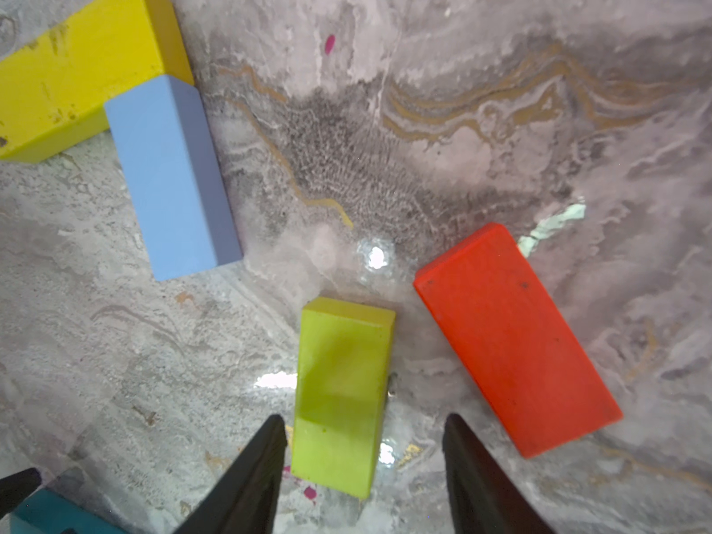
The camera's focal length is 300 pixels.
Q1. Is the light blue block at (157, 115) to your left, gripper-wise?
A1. yes

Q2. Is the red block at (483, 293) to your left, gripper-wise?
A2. no

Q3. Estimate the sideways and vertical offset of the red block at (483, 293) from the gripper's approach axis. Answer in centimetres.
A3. right by 3.4 centimetres and up by 4.2 centimetres

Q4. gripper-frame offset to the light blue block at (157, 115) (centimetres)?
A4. left by 6.8 centimetres, up by 8.4 centimetres and forward by 4.5 centimetres

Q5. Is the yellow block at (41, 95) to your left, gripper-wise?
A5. yes

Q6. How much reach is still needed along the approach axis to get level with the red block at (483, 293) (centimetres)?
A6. 1.0 centimetres

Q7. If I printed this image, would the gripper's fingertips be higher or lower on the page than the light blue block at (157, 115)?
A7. lower

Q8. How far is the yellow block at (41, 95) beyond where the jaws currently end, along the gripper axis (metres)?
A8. 0.059 metres

